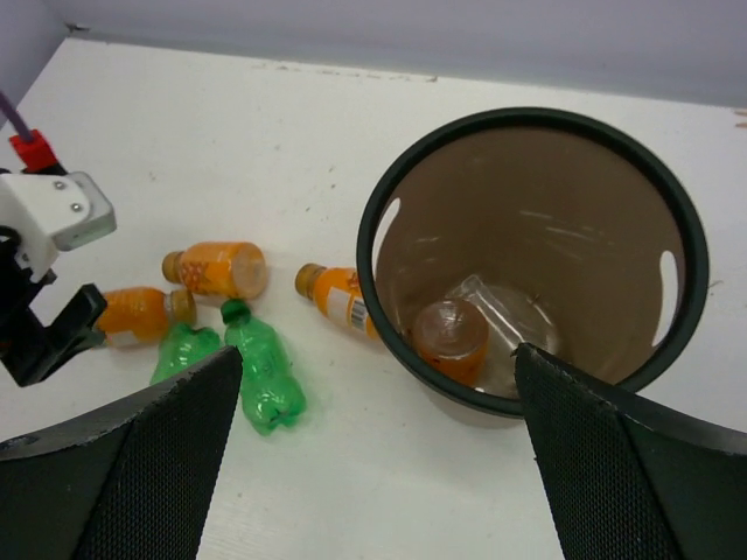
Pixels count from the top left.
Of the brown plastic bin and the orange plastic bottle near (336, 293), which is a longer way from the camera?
The orange plastic bottle.
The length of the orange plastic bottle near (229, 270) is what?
12.4 centimeters.
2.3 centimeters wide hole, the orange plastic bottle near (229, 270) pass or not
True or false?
False.
